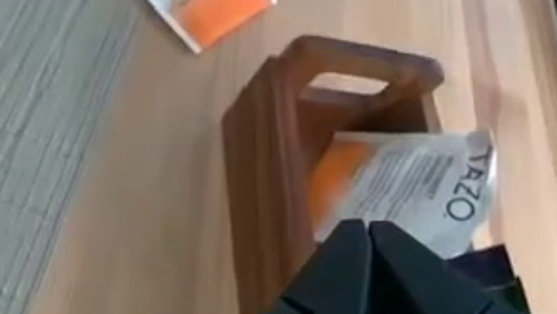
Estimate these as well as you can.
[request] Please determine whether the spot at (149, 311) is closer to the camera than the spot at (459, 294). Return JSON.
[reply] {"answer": false}
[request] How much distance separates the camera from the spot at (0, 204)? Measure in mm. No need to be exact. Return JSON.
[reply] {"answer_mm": 216}
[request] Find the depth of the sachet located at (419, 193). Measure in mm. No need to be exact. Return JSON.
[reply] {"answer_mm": 229}
